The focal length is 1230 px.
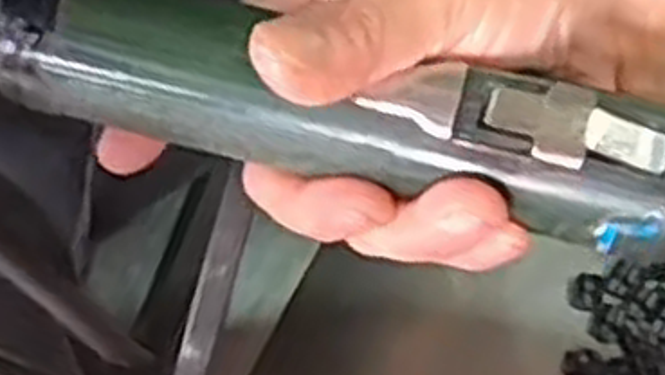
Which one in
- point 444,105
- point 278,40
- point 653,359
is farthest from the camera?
point 653,359

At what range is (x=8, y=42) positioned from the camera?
1.065ft

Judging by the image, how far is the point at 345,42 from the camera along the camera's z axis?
27.4cm

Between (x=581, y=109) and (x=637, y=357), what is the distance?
37.0 cm

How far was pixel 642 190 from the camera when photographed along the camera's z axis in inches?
11.62

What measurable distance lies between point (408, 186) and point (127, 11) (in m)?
0.087

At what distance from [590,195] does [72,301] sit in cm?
31.8

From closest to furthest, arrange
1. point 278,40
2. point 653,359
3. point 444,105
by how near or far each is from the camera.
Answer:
point 278,40 → point 444,105 → point 653,359

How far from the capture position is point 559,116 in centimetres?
29.0

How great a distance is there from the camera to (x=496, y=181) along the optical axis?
1.000 feet

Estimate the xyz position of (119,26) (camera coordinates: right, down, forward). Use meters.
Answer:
(-0.056, -0.042, 0.321)

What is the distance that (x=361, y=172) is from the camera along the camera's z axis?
12.27 inches

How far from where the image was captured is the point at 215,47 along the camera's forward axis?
0.320 metres

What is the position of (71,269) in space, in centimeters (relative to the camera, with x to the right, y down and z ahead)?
(-12.3, 3.8, 57.8)

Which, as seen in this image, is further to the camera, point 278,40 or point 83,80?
point 83,80

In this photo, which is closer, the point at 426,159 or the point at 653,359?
the point at 426,159

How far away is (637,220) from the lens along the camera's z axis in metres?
0.300

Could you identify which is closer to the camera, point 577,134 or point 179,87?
point 577,134

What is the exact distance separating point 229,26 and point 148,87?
0.087ft

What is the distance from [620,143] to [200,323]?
348 millimetres

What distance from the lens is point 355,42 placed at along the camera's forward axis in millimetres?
276

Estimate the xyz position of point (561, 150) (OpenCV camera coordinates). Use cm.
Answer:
(5.4, -0.9, 29.0)
